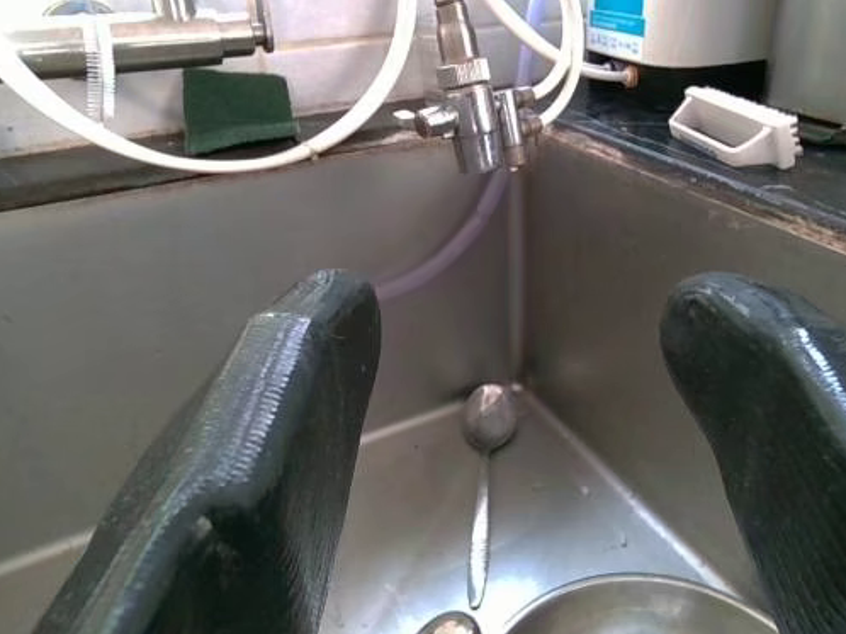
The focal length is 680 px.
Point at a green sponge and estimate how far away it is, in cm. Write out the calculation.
Position in the image: (230, 109)
Edge pixels: (184, 111), (291, 111)
Span in pixels = 291 - 184 = 107 px
Physical span ≈ 6.0 cm
Distance from the camera = focal length · physical span / span in pixels = 680 · 6.0 / 107 = 38.1 cm
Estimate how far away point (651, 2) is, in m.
0.413
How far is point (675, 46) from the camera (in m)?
0.416
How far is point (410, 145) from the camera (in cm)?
42.4
